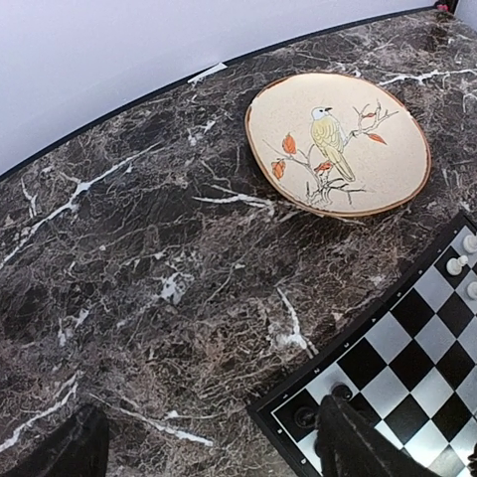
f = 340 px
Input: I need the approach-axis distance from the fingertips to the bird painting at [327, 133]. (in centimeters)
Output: Approx. 29.5 cm.
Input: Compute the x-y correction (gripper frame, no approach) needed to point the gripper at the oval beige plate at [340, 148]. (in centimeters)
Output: The in-plane displacement from the gripper axis to the oval beige plate at [340, 148] amounts to 13.7 cm to the right and 4.0 cm up.
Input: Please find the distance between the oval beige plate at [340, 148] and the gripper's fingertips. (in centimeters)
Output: roughly 31.2 cm
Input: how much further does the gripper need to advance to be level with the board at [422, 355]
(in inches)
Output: 4.4 in along the approach axis.
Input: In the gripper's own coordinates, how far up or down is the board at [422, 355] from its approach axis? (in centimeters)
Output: In the gripper frame, the vertical correction needed to align with the board at [422, 355] is 9.4 cm down.
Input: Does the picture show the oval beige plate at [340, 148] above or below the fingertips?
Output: The oval beige plate at [340, 148] appears above the fingertips in the picture.
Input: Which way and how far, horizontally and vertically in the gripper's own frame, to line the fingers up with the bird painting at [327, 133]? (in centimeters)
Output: Aligning the claw with the bird painting at [327, 133] in the gripper's own frame takes 12.7 cm to the right and 5.4 cm up.
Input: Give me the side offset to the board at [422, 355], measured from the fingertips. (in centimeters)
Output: 17.6 cm to the right, approximately.
